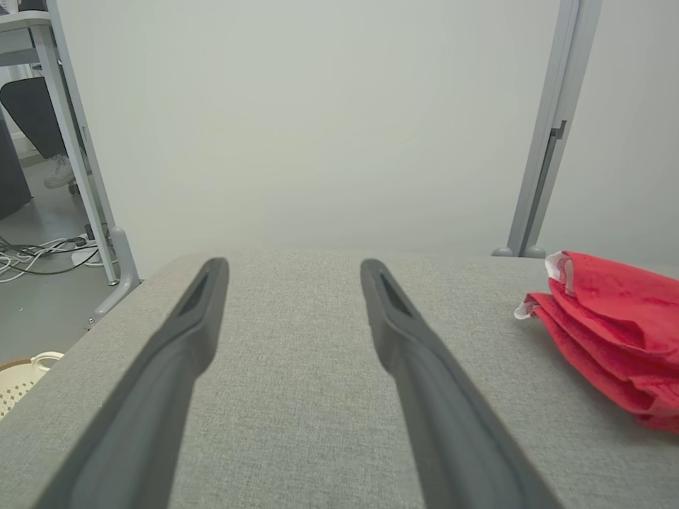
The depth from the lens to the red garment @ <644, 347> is 238 millimetres.
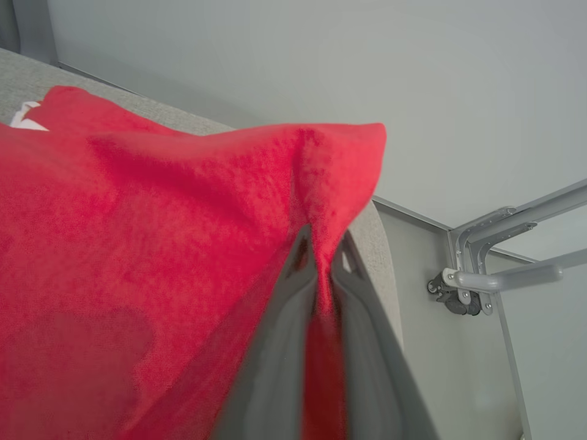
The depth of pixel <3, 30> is 415 millimetres.
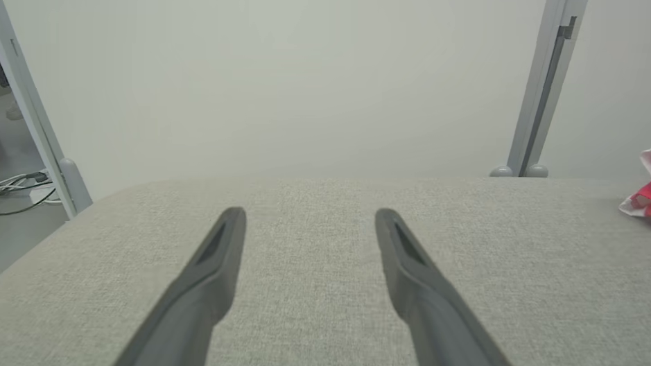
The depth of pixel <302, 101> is 633 millimetres.
